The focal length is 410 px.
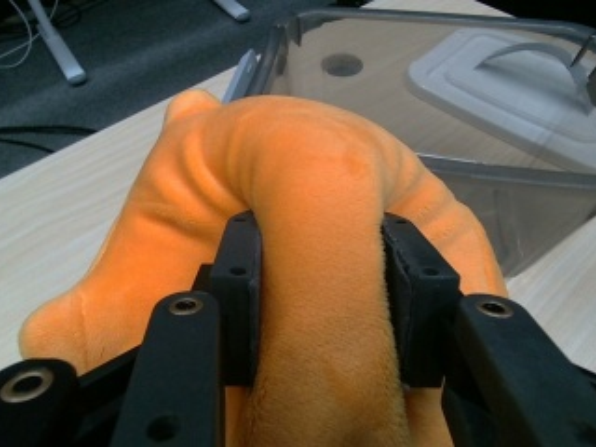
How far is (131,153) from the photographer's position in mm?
403

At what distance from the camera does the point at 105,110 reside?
1.430 m

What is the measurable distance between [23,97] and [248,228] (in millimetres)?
1778

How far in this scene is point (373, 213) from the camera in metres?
0.096

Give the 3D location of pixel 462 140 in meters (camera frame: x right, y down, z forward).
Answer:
(0.162, -0.082, 0.405)

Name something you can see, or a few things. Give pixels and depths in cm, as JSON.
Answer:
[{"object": "orange plush cloth", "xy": [298, 176], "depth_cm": 9.8}]

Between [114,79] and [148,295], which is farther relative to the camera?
[114,79]

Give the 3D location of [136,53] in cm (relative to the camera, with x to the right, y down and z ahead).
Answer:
(-67.0, -70.8, 164.7)

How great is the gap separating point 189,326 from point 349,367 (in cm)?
3.2

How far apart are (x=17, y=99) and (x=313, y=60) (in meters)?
1.585

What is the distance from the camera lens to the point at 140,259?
0.134m

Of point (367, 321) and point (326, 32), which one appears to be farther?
point (326, 32)

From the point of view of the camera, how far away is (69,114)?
1.416 metres

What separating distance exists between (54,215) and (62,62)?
1514 mm

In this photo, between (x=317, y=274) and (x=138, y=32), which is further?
(x=138, y=32)

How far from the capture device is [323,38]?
0.328 m

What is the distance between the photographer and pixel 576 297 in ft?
1.018

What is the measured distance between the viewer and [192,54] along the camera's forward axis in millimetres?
1633
